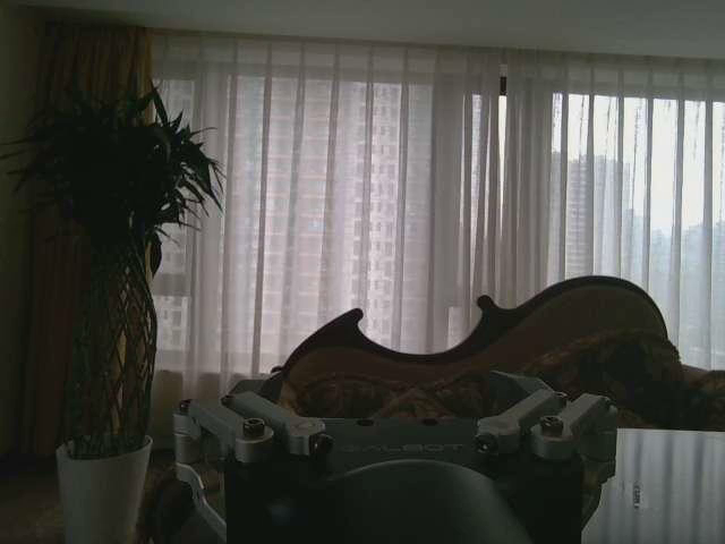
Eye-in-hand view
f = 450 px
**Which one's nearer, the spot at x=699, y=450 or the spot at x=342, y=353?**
spot at x=699, y=450

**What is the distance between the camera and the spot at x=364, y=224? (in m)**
2.45

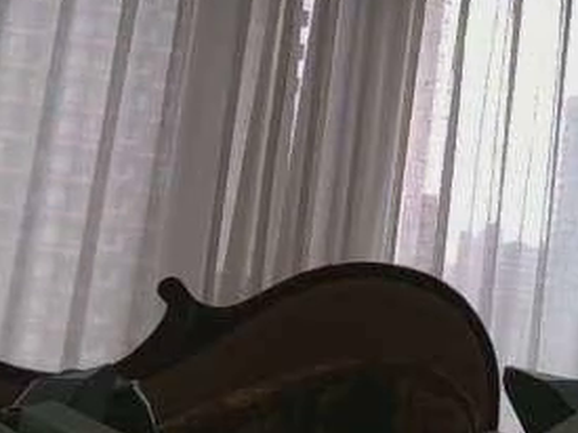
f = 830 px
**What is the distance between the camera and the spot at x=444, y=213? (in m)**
2.61

